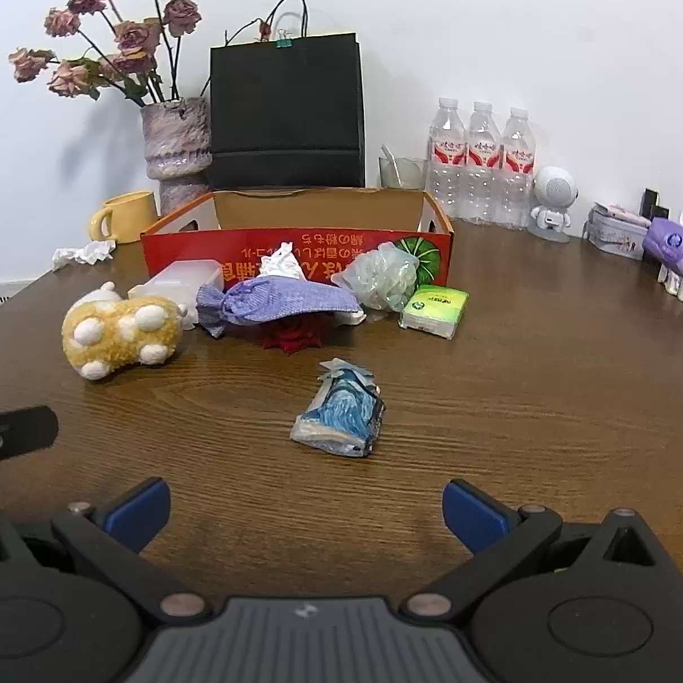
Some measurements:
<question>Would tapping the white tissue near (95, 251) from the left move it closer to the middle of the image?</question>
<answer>yes</answer>
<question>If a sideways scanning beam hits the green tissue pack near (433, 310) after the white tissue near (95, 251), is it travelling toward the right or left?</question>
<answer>right</answer>
